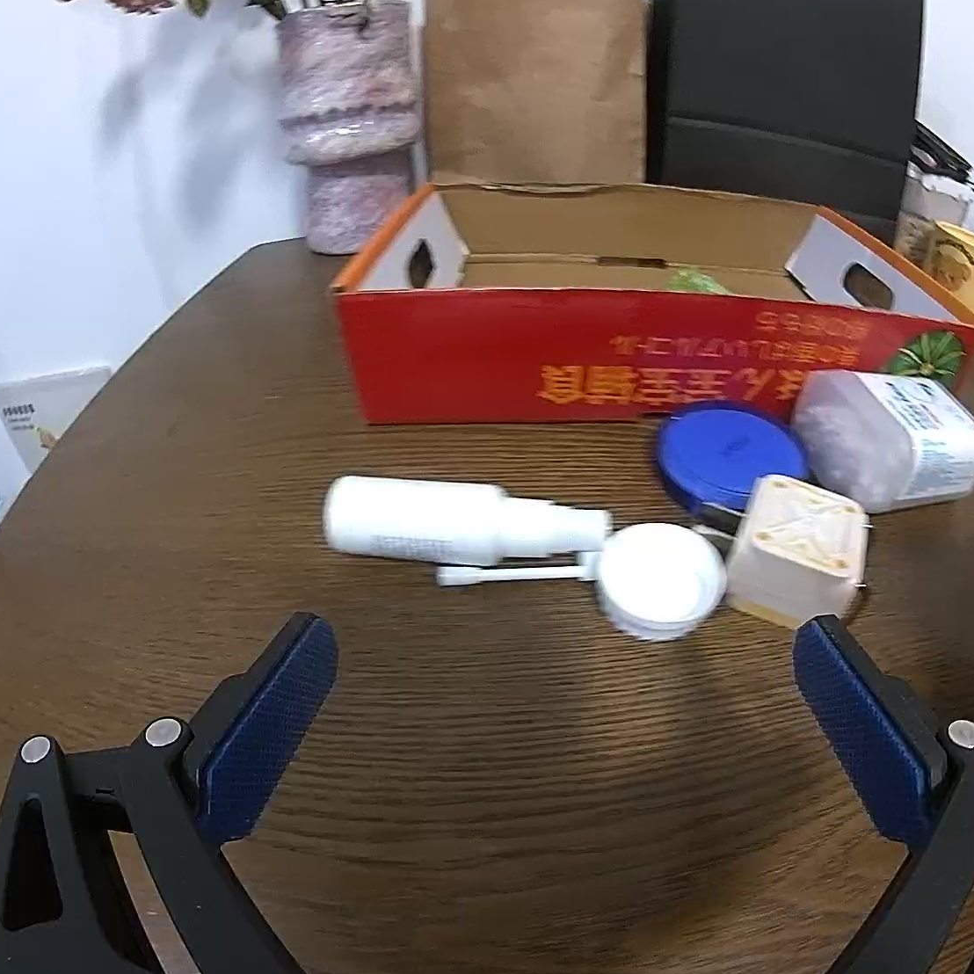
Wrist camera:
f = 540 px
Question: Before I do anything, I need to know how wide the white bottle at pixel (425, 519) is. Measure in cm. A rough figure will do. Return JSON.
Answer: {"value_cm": 3}

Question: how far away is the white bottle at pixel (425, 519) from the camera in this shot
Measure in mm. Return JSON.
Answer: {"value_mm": 174}

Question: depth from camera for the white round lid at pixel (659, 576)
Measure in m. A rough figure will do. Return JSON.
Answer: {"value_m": 0.17}

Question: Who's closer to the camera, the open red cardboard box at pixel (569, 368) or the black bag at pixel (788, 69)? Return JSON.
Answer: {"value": "open red cardboard box"}

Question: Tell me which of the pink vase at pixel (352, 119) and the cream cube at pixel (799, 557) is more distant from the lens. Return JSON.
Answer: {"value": "pink vase"}

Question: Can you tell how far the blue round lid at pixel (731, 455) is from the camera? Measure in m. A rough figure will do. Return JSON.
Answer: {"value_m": 0.22}

